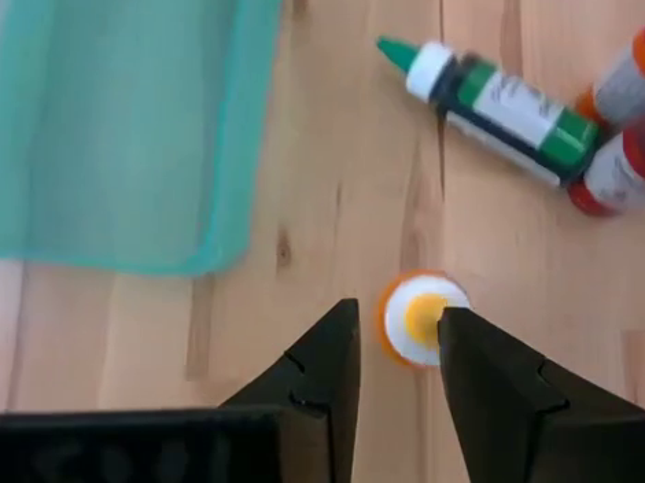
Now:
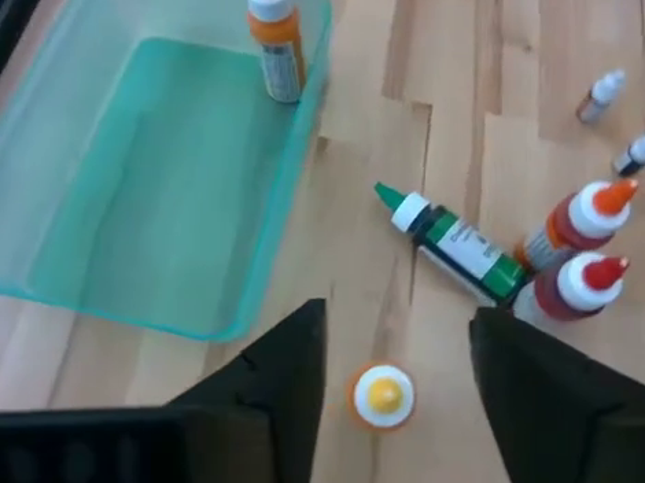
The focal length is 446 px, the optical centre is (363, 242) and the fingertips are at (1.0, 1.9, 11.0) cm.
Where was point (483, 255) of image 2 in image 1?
[538, 114]
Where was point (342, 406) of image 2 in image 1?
[373, 340]
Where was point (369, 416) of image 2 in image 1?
[407, 350]
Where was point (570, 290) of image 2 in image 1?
out of view
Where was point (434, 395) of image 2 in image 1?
[489, 303]
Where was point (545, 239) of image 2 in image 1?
[630, 75]
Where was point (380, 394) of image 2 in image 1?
[417, 319]
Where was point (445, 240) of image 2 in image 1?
[483, 101]
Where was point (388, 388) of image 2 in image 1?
[426, 309]
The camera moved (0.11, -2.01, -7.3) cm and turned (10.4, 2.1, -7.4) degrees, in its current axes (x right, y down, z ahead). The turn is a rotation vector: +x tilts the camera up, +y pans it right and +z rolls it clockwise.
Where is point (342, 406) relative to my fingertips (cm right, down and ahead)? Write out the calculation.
Match in image 1: (373, 340)
Lens distortion: small, but the parallax is too slight for a reliable depth
Estimated depth ≈ 28.5 cm
Right of the camera = (x − centre x) × depth / focal length = (342 − 363) × 28.5 / 446 = -1.3 cm
Down from the camera = (y − centre y) × depth / focal length = (406 − 242) × 28.5 / 446 = 10.5 cm
From the fingertips = (right, down, depth) − fingertips = (-1.3, 10.5, 28.5) − (1.0, 1.9, 11.0) = (-2.3, 8.6, 17.5) cm
Would closing now pinch that exact spot? no
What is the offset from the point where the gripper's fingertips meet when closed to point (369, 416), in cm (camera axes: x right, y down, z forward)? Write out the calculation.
Match in image 1: (407, 350)
Lens distortion: small
Without the rotation = (407, 350) rotated by (-10.4, -2.1, 7.4) degrees = (372, 444)
Disparity in y = 444 − 416 = 28 px
Pixels from centre = 444 − 242 = 202 px
Depth = (focal length × move down − pixels from centre × move ahead) / disparity = (446 × (-2.01) − 202 × (-7.3)) / 28 = (-896.46 − (-1474.6)) / 28 = 578.14 / 28 = 20.6 cm
Right of the camera = (x − centre x) × depth / focal length = (369 − 363) × 20.6 / 446 = 0.3 cm
Down from the camera = (y − centre y) × depth / focal length = (416 − 242) × 20.6 / 446 = 8.0 cm
From the fingertips = (right, down, depth) − fingertips = (0.3, 8.0, 20.6) − (1.0, 1.9, 11.0) = (-0.7, 6.1, 9.6) cm
Would closing now pinch that exact spot? no
